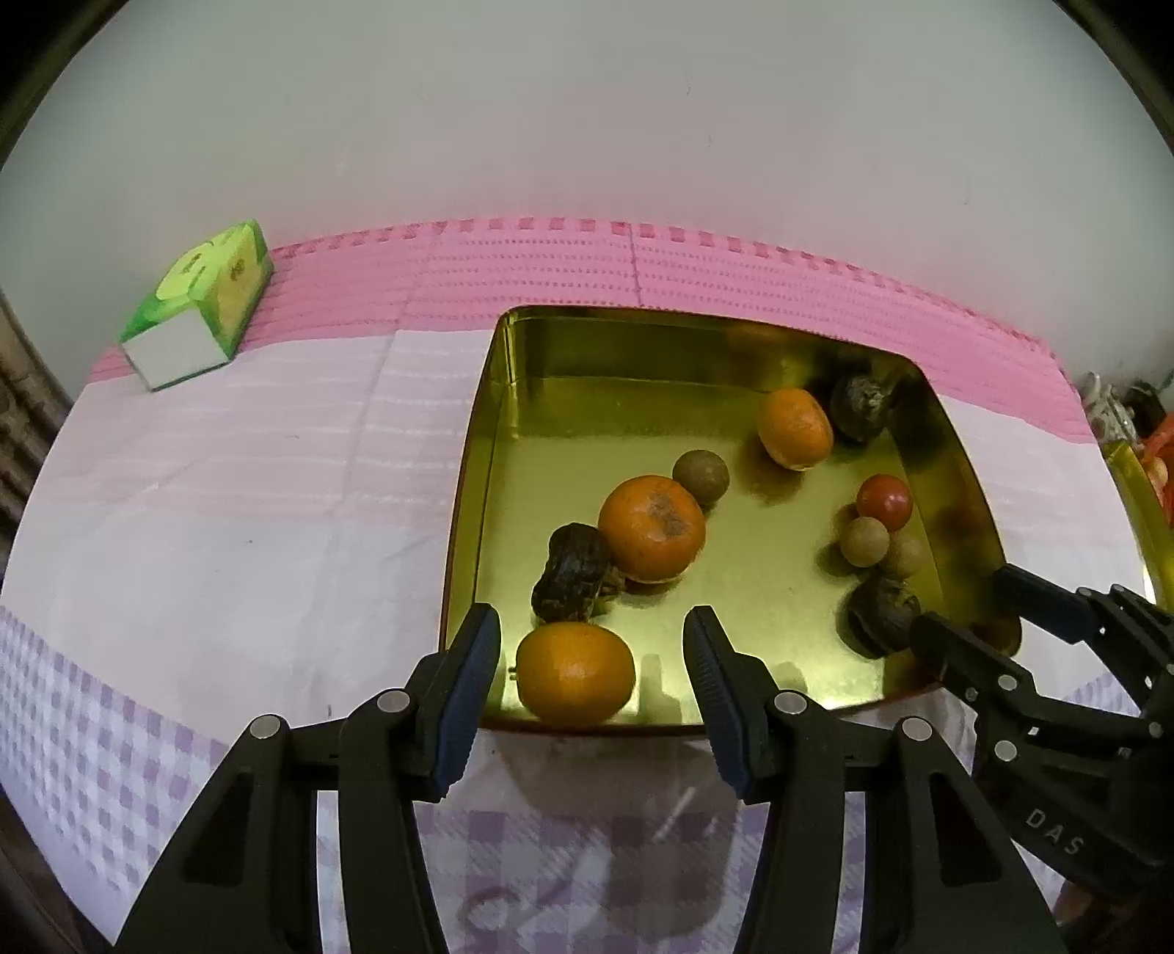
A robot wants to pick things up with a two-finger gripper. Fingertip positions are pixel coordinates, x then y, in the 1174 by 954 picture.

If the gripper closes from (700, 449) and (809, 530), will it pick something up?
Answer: No

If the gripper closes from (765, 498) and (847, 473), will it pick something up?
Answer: No

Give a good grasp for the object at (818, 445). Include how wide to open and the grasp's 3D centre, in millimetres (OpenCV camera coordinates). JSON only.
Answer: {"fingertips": [[733, 411], [834, 483]], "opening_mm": 64, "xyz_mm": [99, -26, 213]}

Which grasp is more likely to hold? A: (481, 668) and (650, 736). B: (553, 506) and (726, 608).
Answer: B

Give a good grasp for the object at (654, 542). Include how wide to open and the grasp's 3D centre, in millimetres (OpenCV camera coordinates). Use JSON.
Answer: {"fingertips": [[533, 550], [662, 619]], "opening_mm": 57, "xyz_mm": [3, 33, 172]}

